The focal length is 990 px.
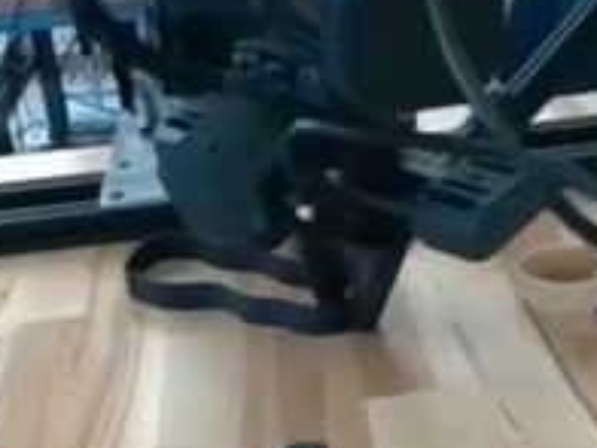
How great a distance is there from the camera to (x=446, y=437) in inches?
15.25

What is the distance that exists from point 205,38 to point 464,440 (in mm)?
268

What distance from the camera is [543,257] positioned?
49.7cm

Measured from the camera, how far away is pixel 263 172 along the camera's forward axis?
391mm

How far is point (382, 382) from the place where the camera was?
0.431 m

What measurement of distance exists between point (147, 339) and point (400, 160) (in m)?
0.168

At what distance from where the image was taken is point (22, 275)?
57.3 centimetres

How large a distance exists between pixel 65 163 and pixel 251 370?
0.329 metres

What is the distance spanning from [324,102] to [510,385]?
0.144 meters

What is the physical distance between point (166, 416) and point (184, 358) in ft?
0.153

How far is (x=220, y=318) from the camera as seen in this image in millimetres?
502

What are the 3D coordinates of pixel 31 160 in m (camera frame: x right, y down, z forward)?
(-0.188, -0.044, 0.738)

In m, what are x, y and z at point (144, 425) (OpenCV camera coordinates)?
(-0.064, 0.086, 0.422)

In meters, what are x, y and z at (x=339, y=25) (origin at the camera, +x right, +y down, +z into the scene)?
(0.014, -0.060, 0.309)

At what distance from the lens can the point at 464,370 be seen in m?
0.431

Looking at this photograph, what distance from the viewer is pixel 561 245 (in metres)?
0.501

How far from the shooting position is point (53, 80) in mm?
2822

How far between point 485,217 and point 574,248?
14.9 cm
